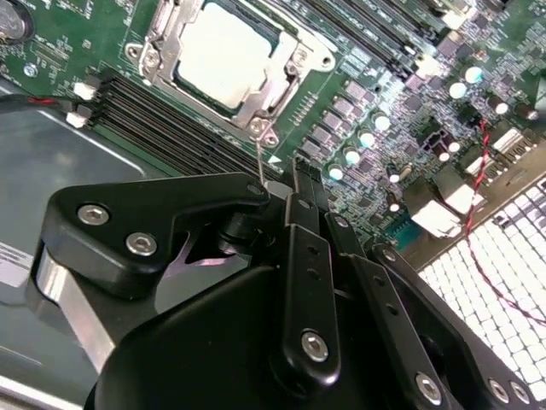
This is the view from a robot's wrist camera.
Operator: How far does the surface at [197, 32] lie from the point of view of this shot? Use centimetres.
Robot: 17.5 cm.
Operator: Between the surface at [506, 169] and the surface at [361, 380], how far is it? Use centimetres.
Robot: 17.1 cm.
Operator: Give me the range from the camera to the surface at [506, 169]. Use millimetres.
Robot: 187 mm.
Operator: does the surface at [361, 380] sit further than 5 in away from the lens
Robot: No.
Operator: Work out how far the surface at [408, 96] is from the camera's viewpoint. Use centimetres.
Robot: 18.7 cm.
